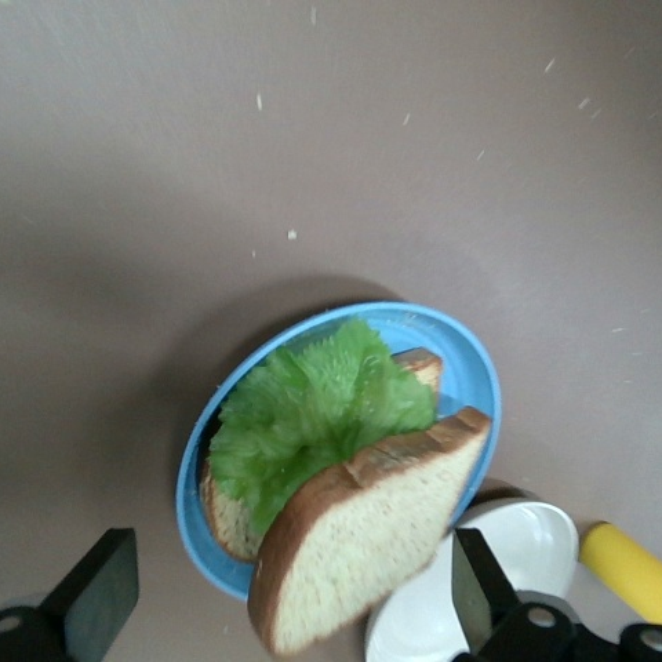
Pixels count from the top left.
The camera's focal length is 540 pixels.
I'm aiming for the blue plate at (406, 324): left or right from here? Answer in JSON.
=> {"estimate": "right"}
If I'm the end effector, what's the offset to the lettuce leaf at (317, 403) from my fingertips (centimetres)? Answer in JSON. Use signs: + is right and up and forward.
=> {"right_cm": 0.4, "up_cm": 2.2, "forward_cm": 9.5}
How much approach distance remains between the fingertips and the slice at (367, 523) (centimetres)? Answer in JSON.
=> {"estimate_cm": 5.8}
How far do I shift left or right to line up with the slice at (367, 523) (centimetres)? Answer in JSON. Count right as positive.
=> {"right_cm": 2.6}
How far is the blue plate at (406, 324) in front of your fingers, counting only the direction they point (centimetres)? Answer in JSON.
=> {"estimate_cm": 13.6}
